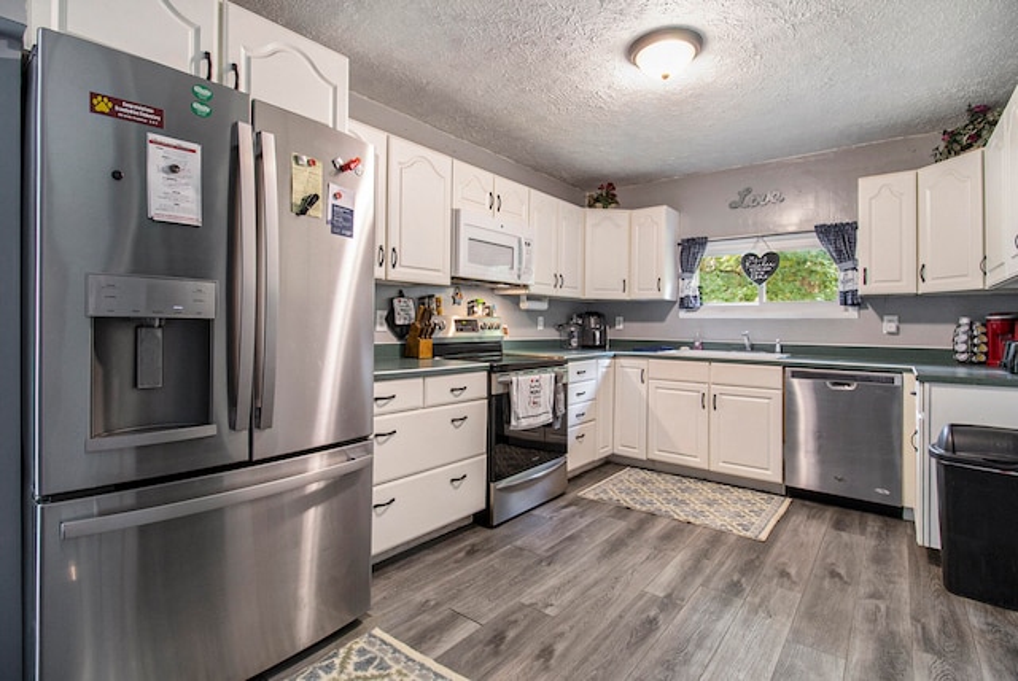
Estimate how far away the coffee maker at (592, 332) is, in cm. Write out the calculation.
Opposite edges: (593, 311), (593, 348)
Actual size: about 32.9 cm
Apparent size = 348 - 311 = 37 px
Focal length: about 510 px
Depth = focal length * actual size / apparent size = 510 * 32.9 / 37 = 453.5 cm
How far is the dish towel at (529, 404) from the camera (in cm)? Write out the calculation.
Opposite edges: (532, 372), (532, 428)
Actual size: about 31.6 cm
Apparent size = 428 - 372 = 56 px
Depth = focal length * actual size / apparent size = 510 * 31.6 / 56 = 287.8 cm
